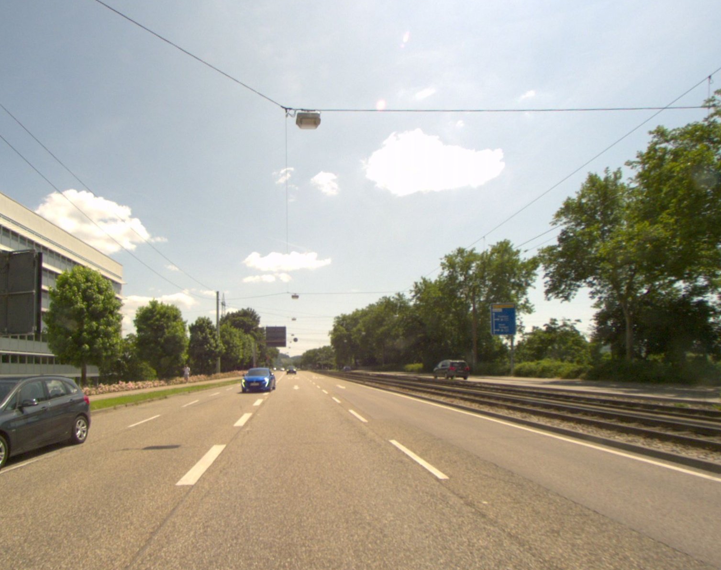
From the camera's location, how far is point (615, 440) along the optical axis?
31.2 ft

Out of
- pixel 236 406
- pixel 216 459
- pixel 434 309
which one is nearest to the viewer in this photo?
pixel 216 459

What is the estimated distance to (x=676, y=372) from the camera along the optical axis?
3084 centimetres

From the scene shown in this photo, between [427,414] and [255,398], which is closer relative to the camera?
[427,414]

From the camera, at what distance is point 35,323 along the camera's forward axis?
42.0 feet

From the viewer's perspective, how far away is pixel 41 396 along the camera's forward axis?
780cm

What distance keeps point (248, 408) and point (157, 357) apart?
933 inches

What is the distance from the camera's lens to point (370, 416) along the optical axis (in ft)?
44.2

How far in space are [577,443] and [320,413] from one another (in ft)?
25.7

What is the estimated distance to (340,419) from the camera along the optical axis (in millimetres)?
12821

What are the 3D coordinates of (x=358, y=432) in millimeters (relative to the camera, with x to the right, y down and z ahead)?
(-88, 3548, 10195)

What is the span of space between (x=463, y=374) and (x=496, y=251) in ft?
89.3

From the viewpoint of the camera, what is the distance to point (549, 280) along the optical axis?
37662mm

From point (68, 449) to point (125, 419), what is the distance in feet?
18.3

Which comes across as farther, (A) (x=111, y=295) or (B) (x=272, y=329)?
(B) (x=272, y=329)

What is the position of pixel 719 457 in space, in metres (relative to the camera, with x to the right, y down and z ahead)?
(5.72, 2.88, 7.80)

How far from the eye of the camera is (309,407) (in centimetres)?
1632

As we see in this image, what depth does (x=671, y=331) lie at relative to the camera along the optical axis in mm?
34845

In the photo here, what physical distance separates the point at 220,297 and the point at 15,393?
51373mm

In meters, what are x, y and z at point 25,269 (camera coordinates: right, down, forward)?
(-10.76, -0.59, 12.67)

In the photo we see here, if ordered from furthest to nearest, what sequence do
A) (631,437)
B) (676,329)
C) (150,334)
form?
(150,334) → (676,329) → (631,437)

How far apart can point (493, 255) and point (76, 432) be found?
57.9 meters

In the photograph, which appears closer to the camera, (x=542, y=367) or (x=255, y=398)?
(x=255, y=398)
